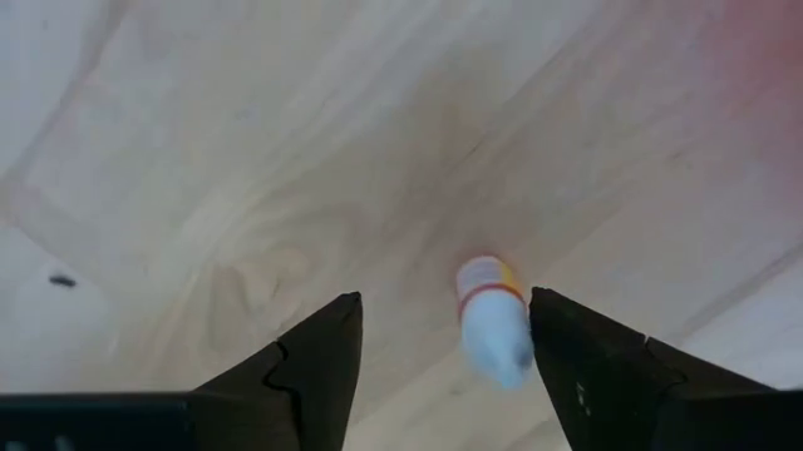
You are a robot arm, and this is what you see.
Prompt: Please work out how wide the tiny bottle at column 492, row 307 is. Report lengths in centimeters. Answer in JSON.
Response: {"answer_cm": 1.6}

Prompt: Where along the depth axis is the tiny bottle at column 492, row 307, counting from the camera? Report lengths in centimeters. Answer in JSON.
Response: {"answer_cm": 9.9}

